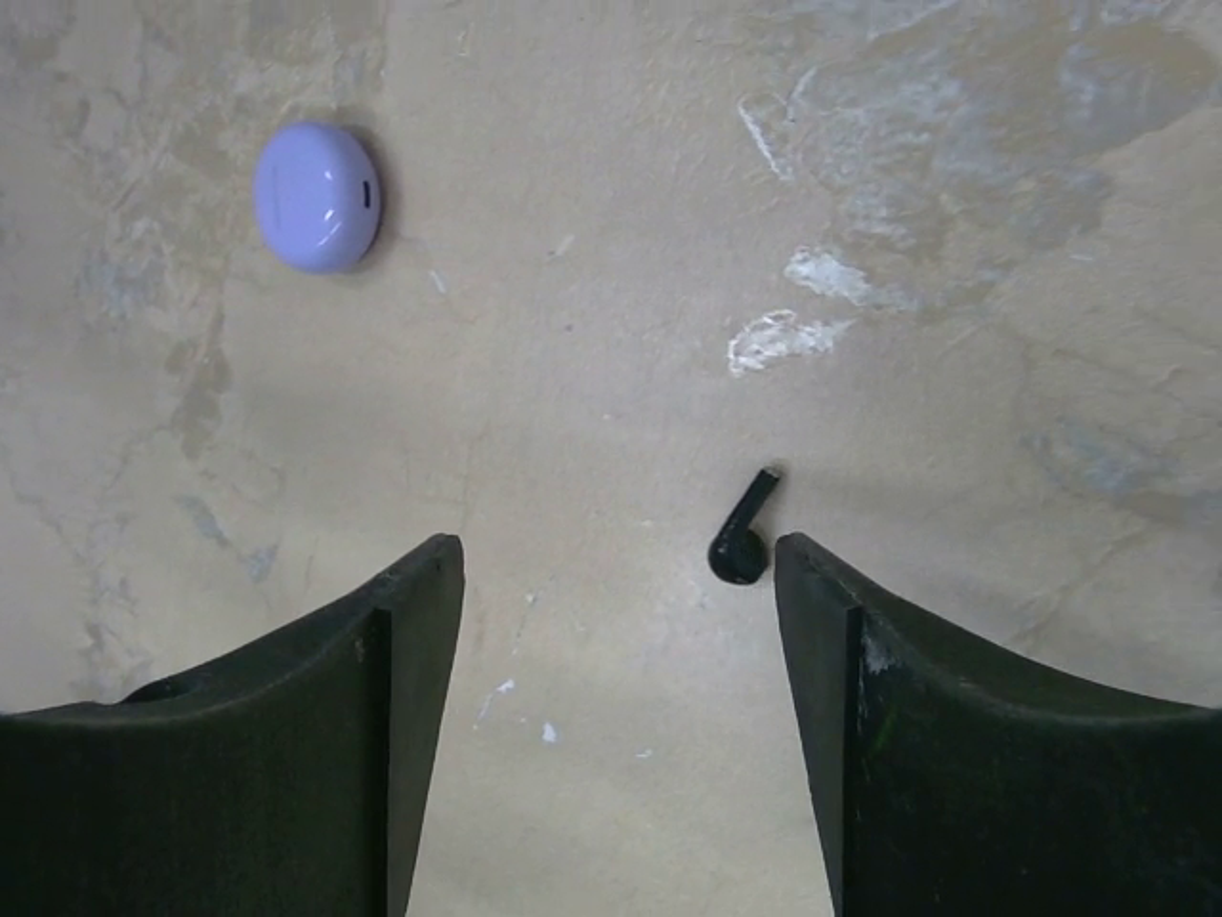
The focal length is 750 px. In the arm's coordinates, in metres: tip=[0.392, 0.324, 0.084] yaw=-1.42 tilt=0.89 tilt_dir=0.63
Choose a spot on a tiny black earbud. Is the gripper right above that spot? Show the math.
Tiny black earbud: at (736, 553)
Where the gripper would land: (736, 500)
Offset right in the picture ≈ 0.002 m
Offset up in the picture ≈ -0.013 m
Picture right, in the arm's axes = (cos(yaw), sin(yaw)) = (cos(-1.42), sin(-1.42)) = (0.150, -0.989)
Picture up, in the arm's axes = (-sin(yaw), cos(yaw)) = (0.989, 0.150)
Move = offset right * picture right + offset up * picture up = 0.002 * (0.150, -0.989) + (-0.013) * (0.989, 0.150) = (-0.013, -0.004) m
Goal = tip + move = (0.392, 0.324) + (-0.013, -0.004) = (0.379, 0.320) m
Length of the move = sqrt((-0.013)^2 + (-0.004)^2) = 0.014 m
Lined up (within 0.02 m)? 0.014 < 0.02, so yes
